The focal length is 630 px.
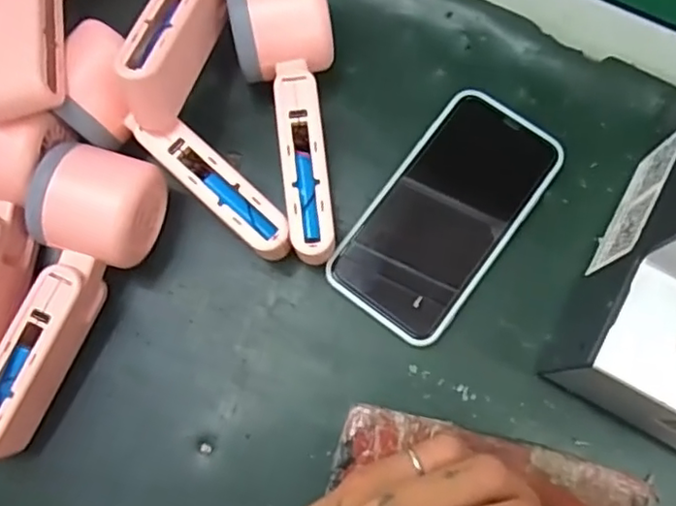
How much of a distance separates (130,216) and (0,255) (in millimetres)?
68

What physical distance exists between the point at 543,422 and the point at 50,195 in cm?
28.2

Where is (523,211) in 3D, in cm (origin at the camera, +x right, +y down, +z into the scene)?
(10.6, -2.4, 35.6)

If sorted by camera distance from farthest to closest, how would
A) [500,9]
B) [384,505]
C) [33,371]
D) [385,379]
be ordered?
[500,9] → [385,379] → [33,371] → [384,505]

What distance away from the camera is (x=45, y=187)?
0.314 m

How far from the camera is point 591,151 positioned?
0.368m

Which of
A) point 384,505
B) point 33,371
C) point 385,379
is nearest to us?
point 384,505

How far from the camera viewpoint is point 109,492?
34.7cm

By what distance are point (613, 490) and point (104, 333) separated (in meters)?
0.274

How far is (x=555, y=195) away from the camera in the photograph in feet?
1.193

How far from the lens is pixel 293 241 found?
1.064 ft

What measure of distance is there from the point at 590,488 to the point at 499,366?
0.074 metres

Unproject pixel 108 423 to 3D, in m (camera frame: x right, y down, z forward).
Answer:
(-0.127, 0.094, 0.350)

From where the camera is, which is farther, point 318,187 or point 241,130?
point 241,130

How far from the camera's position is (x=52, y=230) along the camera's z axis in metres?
0.322

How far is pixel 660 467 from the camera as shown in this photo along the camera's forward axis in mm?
329

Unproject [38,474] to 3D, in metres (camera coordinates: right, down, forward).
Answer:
(-0.162, 0.120, 0.343)

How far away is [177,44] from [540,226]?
0.722 ft

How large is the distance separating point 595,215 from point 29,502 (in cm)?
35.1

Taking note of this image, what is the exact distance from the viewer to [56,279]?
12.56 inches

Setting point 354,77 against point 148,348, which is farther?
point 354,77

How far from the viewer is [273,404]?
0.349 m
